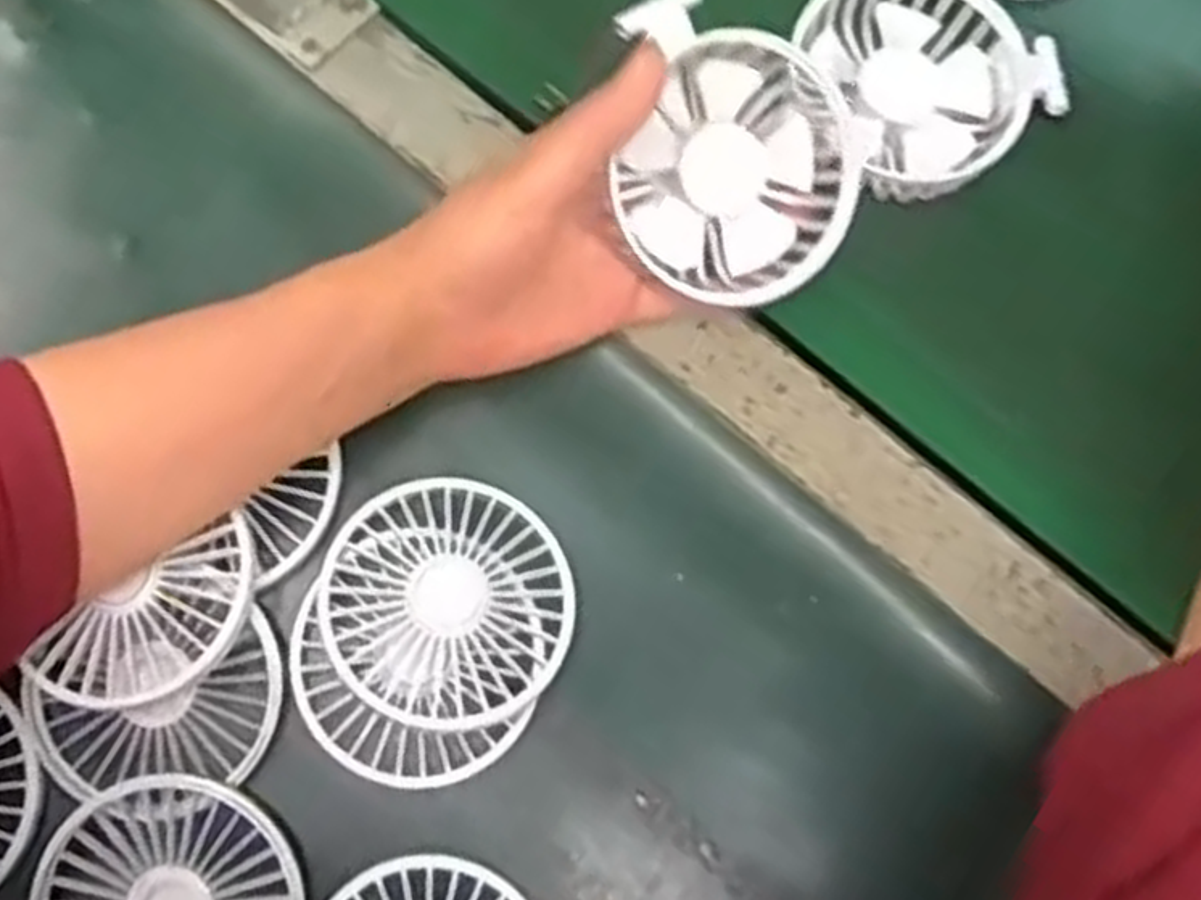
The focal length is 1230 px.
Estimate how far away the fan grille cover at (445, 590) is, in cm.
43.4
